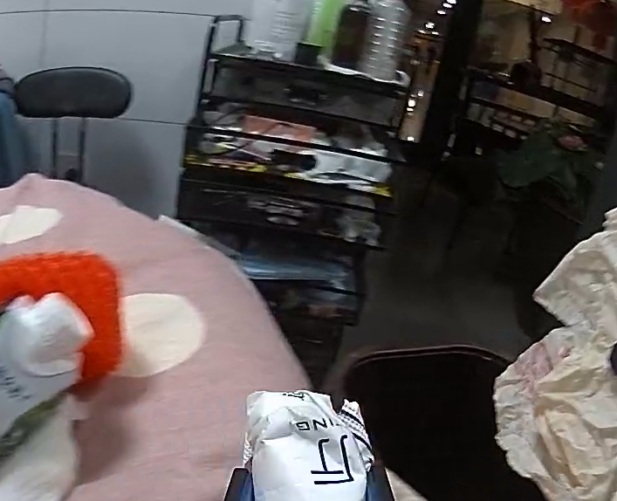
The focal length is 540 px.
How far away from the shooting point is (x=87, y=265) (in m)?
0.24

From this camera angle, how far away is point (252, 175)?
781mm

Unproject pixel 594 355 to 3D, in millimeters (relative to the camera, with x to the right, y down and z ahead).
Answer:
(142, 47, 236)

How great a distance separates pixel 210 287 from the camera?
14.18 inches

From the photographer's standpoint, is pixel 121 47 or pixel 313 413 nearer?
pixel 313 413

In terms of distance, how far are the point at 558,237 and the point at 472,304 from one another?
0.47m

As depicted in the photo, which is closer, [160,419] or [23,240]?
[160,419]

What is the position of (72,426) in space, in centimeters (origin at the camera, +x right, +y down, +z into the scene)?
(-12.1, 8.5, 24.3)

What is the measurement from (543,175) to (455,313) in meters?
0.67

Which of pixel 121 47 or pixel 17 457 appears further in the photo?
pixel 121 47

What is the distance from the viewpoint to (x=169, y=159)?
1.40m

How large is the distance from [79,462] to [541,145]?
229.2cm

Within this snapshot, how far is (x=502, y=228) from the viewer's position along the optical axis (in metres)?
3.22

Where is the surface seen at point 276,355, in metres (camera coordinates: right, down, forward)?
(-0.020, 0.064, 0.321)

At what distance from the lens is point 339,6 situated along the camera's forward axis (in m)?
0.93

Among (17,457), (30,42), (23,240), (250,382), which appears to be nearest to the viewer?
(17,457)

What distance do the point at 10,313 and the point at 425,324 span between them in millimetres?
1833

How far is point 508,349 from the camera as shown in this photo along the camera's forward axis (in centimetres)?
187.9

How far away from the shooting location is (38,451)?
0.21 m

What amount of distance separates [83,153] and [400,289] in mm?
1356

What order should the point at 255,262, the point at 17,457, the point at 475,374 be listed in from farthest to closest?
the point at 255,262, the point at 475,374, the point at 17,457

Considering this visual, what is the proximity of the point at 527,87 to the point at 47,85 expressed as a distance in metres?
3.77

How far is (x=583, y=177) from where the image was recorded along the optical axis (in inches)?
84.70
